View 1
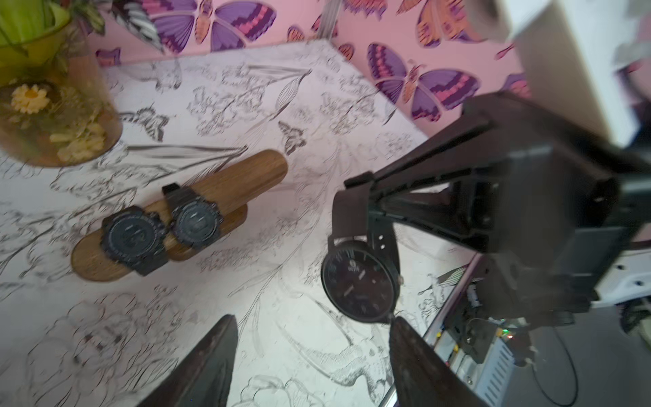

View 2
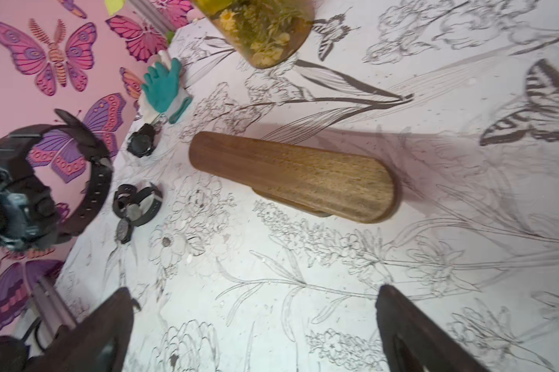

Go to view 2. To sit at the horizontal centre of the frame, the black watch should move right.
